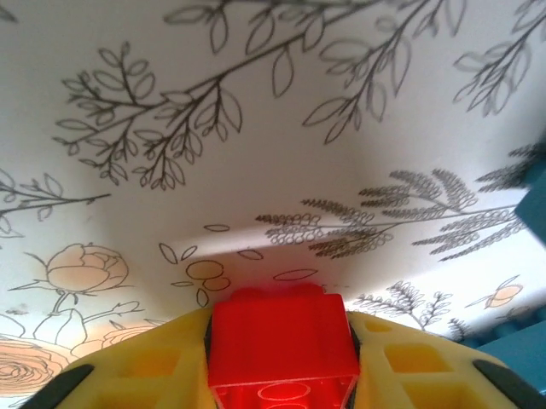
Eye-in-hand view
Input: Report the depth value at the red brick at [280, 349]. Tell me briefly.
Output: Depth: 7.5 centimeters.
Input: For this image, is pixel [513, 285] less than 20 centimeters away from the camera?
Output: Yes
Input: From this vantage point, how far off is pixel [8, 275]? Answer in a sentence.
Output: That's 7.2 centimeters.
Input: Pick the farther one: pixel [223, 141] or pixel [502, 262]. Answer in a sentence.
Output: It would be pixel [502, 262].
